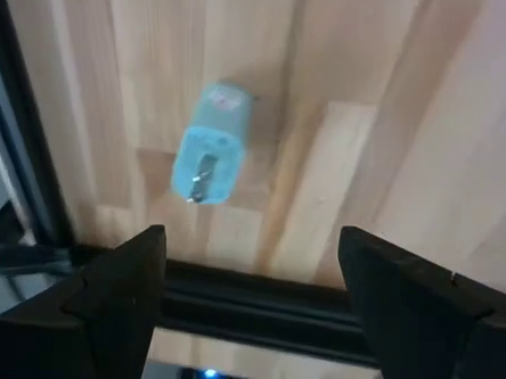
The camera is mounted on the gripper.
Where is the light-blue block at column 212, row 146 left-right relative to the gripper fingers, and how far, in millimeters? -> 14mm left
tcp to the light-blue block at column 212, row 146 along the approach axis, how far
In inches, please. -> 2.4in
